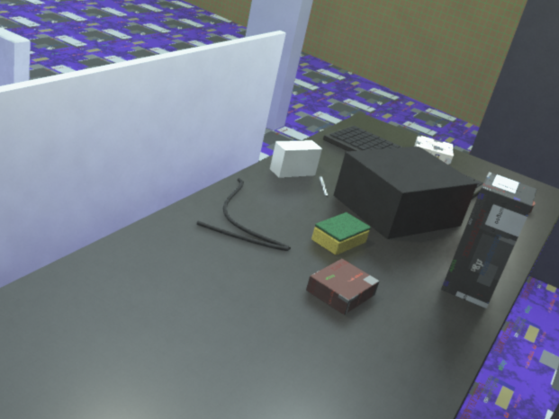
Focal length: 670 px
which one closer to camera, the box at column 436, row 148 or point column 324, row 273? Point column 324, row 273
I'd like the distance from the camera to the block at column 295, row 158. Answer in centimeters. Approximately 131.0 centimetres
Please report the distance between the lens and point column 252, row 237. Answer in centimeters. Approximately 109.2 centimetres
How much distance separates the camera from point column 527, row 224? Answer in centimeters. Approximately 136.6 centimetres
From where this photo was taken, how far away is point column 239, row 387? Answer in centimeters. Approximately 78.6 centimetres
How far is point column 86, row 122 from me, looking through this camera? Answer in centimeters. Approximately 127.5 centimetres
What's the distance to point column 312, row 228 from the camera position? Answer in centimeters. Approximately 116.1 centimetres
